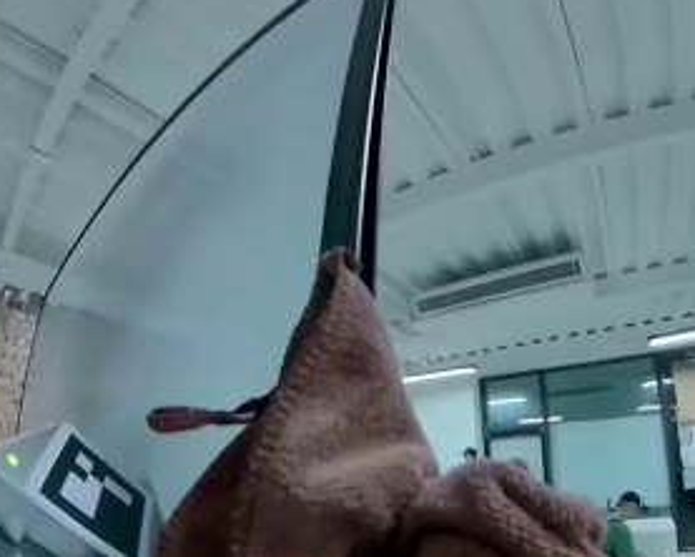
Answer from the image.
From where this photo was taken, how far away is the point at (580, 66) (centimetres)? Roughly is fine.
142 cm
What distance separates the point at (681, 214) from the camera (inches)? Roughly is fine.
79 in
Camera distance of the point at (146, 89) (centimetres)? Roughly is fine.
175 cm
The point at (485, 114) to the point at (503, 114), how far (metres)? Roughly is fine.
0.09 m
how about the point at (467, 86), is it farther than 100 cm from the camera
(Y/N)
Y
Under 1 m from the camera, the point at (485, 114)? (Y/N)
N
